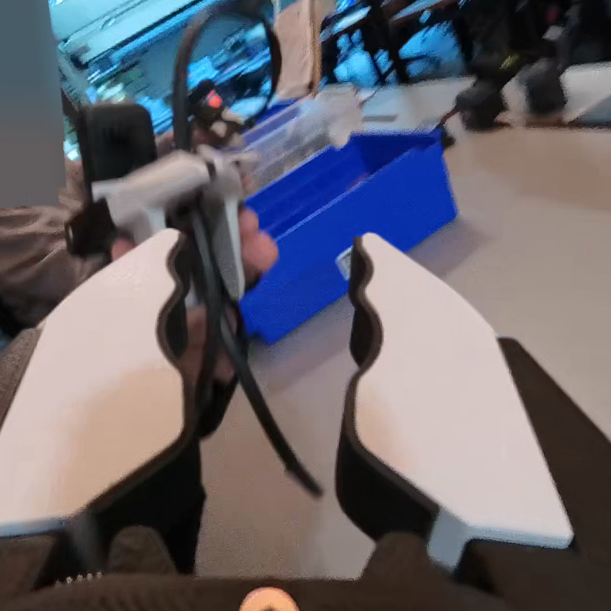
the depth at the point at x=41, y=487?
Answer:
Maybe 6.7 cm.
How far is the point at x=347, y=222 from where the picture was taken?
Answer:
Somewhere near 53.2 cm.
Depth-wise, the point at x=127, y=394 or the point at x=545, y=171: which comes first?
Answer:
The point at x=127, y=394 is closer.
